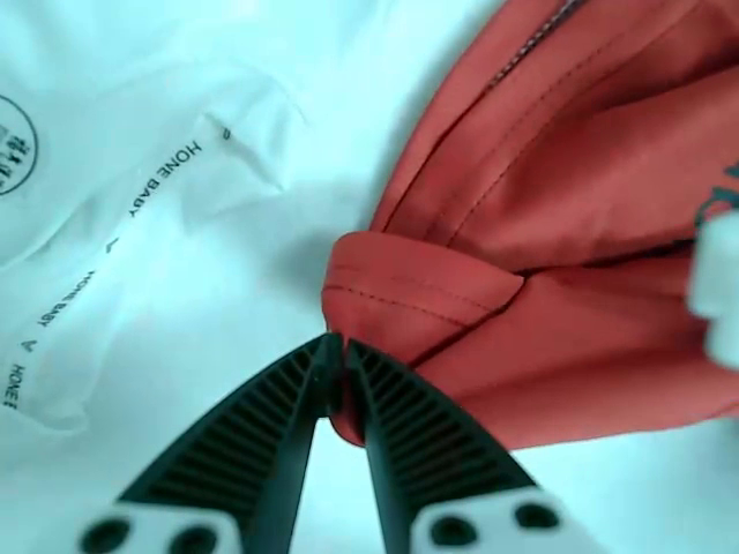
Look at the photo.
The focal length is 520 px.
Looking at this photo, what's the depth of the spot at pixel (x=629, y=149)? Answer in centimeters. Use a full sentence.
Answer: The spot at pixel (x=629, y=149) has a depth from the camera of 13 centimeters.
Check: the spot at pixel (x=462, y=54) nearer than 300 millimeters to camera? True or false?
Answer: True.
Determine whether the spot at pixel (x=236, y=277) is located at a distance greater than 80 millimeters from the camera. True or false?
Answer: True.
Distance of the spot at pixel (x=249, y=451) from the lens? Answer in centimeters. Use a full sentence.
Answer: From the viewpoint of this photo, the spot at pixel (x=249, y=451) is 9 centimeters away.
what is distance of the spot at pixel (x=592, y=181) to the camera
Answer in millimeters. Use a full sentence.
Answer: The spot at pixel (x=592, y=181) sits 135 millimeters from the camera.
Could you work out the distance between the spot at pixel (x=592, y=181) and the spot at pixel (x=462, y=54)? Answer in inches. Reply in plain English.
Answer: Straight-line distance, the spot at pixel (x=592, y=181) to the spot at pixel (x=462, y=54): 2 inches.
